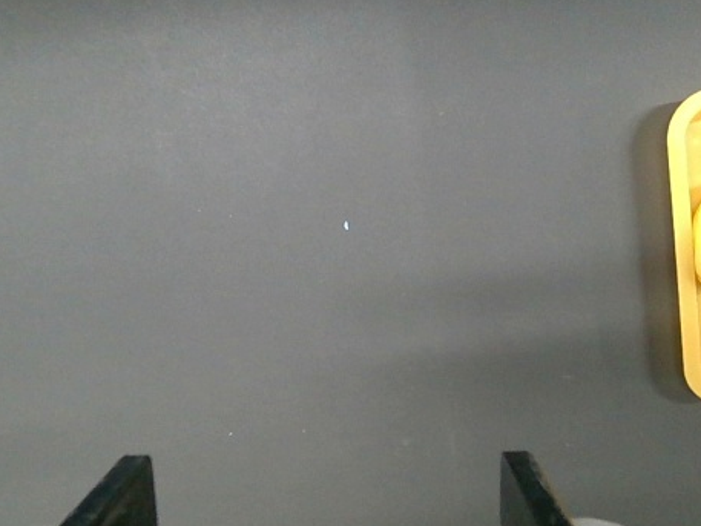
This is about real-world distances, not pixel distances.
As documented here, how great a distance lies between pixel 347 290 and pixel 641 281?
25.7cm

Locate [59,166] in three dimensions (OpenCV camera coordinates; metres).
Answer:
(-0.250, -0.083, 0.515)

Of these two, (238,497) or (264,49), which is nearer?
(264,49)

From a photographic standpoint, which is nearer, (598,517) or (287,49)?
(287,49)

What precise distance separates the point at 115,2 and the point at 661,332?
0.54 metres

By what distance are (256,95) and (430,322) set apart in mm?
244

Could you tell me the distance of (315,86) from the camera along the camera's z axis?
49.5 centimetres

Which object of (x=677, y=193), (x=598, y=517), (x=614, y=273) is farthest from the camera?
(x=598, y=517)

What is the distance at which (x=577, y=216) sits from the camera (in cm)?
50.3

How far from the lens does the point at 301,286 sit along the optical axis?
52.3 cm

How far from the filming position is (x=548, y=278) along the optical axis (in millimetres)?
512

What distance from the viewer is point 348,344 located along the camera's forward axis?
529mm

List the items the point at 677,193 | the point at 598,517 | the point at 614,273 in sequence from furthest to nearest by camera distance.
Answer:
1. the point at 598,517
2. the point at 614,273
3. the point at 677,193

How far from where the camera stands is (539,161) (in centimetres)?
49.7

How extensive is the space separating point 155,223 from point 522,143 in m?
0.32

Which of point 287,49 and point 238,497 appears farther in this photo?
point 238,497

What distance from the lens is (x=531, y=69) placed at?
1.593 ft

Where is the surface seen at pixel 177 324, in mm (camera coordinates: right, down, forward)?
(-154, 55, 533)

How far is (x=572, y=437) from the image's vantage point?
534mm

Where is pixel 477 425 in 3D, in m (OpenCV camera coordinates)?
(0.116, 0.148, 0.536)

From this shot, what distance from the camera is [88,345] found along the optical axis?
0.54 metres

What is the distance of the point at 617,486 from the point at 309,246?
361 millimetres

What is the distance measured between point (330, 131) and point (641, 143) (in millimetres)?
262
